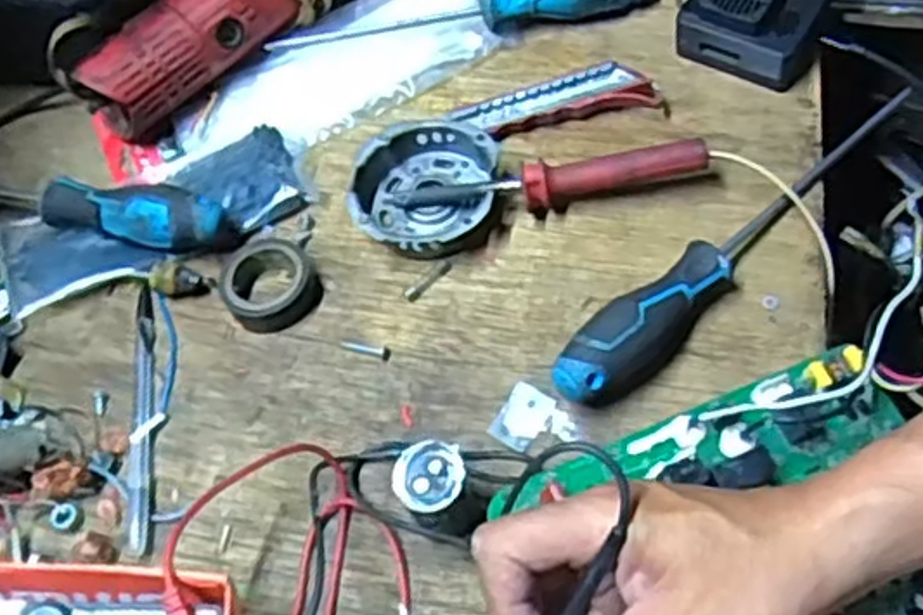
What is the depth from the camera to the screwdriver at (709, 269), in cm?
54.9
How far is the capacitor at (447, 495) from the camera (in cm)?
46.6
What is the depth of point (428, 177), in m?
0.568
